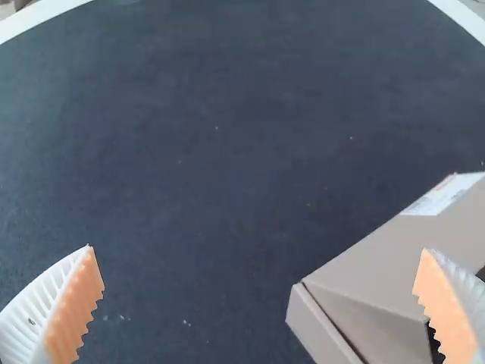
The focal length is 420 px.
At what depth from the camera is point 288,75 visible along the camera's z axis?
533 millimetres

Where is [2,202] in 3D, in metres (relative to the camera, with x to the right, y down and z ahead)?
(-0.315, 0.015, 0.415)

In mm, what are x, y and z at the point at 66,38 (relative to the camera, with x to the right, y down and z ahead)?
(-340, -263, 610)

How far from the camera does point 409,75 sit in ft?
1.780

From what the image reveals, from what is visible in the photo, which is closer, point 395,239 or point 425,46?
point 395,239

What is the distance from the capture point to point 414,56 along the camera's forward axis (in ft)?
1.876

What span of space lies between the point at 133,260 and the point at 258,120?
21.7 cm

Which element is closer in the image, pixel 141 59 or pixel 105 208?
pixel 105 208

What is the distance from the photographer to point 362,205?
0.418 m

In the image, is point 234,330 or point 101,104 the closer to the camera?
point 234,330

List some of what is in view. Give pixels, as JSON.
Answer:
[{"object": "box", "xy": [379, 296]}]

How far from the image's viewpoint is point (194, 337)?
33.9 cm

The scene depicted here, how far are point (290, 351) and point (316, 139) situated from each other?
9.47 inches

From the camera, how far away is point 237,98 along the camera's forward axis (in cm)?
50.6

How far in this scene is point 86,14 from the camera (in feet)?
2.165

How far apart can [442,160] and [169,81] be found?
1.186 ft

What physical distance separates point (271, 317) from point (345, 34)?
44.6cm

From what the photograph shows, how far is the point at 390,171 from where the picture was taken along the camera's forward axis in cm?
44.3
